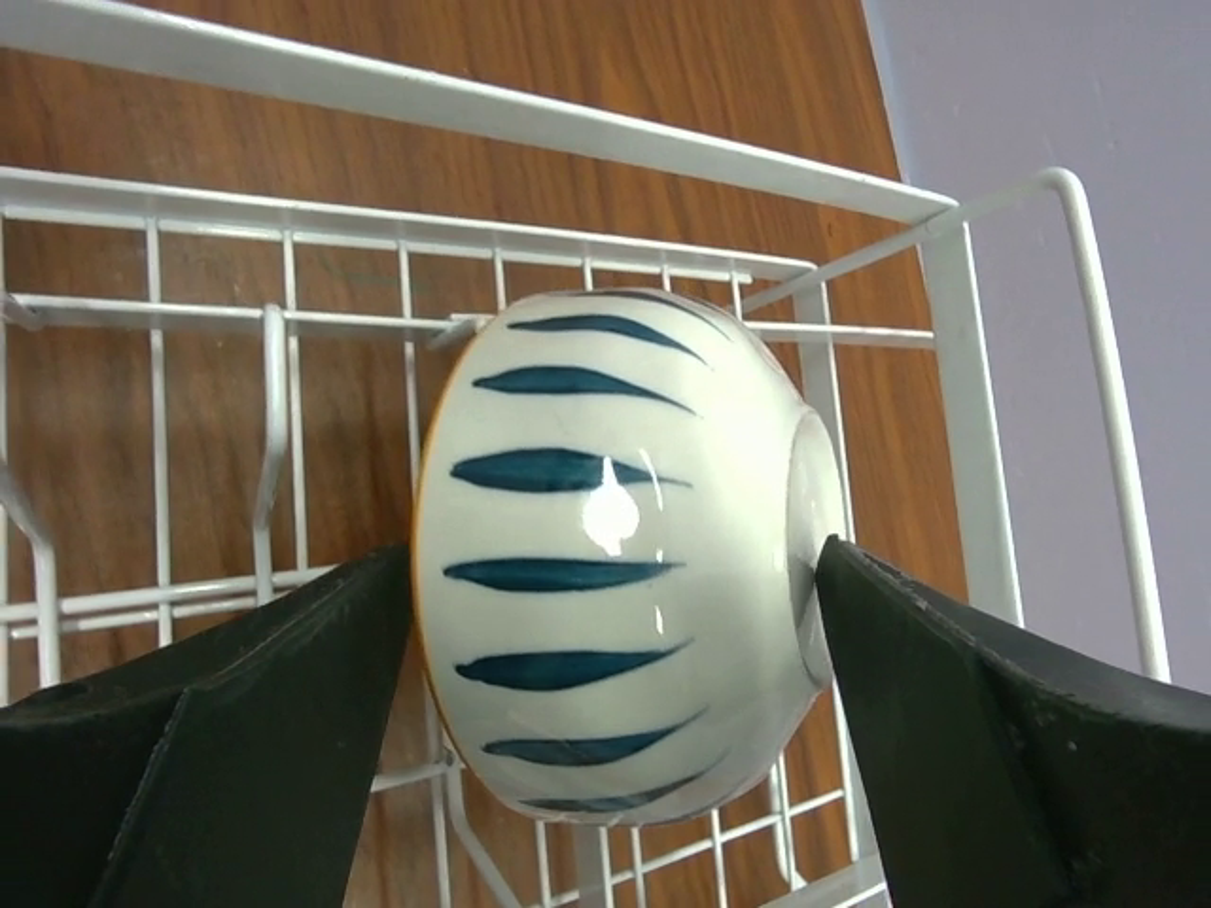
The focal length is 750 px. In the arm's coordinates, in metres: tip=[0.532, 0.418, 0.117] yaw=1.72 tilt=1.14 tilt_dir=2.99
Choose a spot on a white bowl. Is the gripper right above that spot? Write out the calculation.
White bowl: at (629, 506)
Where the gripper would land: (613, 555)
Error right in the image ≈ -0.019 m, ignoring height (the point only appears right of the landing spot because of the viewpoint)
Error up in the image ≈ 0.005 m
Image right, in the arm's axes = (cos(yaw), sin(yaw)) = (cos(1.72), sin(1.72)) = (-0.149, 0.989)
Image up, in the arm's axes = (-sin(yaw), cos(yaw)) = (-0.989, -0.149)
Move = error right × image right + error up × image up = -0.019 × (-0.149, 0.989) + 0.005 × (-0.989, -0.149) = (-0.002, -0.020) m
New position = tip + move = (0.532, 0.418) + (-0.002, -0.020) = (0.530, 0.398) m
Length of the move = √((-0.002)² + (-0.020)²) = 0.02010 m
Lined up (within 0.02 m)? 0.02010 ≥ 0.02, so no
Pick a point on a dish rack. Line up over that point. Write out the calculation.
Dish rack: at (116, 36)
Where the gripper would land: (613, 555)
Error right in the image ≈ -0.090 m
Error up in the image ≈ 0.069 m
Image right, in the arm's axes = (cos(yaw), sin(yaw)) = (cos(1.72), sin(1.72)) = (-0.149, 0.989)
Image up, in the arm's axes = (-sin(yaw), cos(yaw)) = (-0.989, -0.149)
Move = error right × image right + error up × image up = -0.090 × (-0.149, 0.989) + 0.069 × (-0.989, -0.149) = (-0.055, -0.099) m
New position = tip + move = (0.532, 0.418) + (-0.055, -0.099) = (0.477, 0.319) m
Length of the move = √((-0.055)² + (-0.099)²) = 0.113 m
Lined up to begin with (within 0.02 m)? 0.113 ≥ 0.02, so no
